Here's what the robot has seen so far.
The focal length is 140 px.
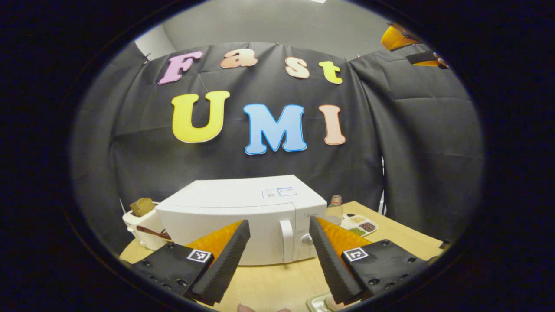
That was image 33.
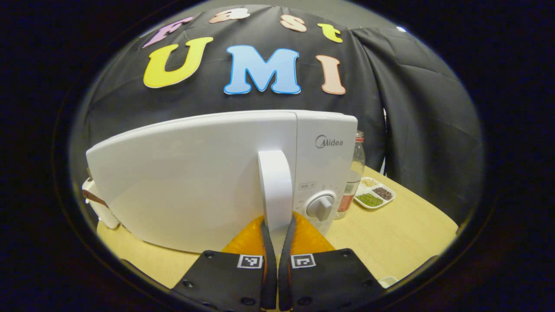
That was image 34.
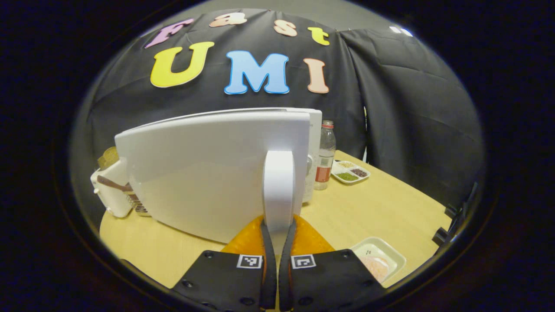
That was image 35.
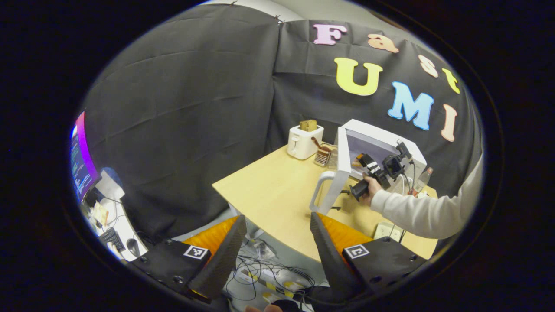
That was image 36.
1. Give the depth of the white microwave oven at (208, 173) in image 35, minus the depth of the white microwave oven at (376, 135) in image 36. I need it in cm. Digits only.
-39.9
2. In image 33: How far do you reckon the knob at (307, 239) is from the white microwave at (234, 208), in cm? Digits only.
20.0
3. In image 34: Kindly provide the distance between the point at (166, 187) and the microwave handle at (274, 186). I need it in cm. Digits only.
10.7
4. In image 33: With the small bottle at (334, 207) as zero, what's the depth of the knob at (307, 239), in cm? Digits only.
-6.8
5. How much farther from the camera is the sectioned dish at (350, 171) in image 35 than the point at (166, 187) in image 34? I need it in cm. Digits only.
38.2
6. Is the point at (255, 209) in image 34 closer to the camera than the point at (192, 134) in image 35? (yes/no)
No
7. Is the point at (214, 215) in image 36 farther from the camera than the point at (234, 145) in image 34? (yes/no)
Yes
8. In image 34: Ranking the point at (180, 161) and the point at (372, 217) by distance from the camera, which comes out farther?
point at (372, 217)
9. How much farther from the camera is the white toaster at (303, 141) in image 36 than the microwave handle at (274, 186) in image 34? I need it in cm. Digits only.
61.0
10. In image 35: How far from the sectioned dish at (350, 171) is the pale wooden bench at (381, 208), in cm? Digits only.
21.7
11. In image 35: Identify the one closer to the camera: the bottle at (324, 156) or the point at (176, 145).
point at (176, 145)
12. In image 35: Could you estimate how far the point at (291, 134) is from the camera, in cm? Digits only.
10.4
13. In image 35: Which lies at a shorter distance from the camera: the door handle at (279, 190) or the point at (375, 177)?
door handle at (279, 190)
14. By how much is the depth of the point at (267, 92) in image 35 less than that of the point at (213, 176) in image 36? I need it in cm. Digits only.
23.2
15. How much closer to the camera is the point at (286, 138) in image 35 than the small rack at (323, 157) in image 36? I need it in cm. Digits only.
61.5
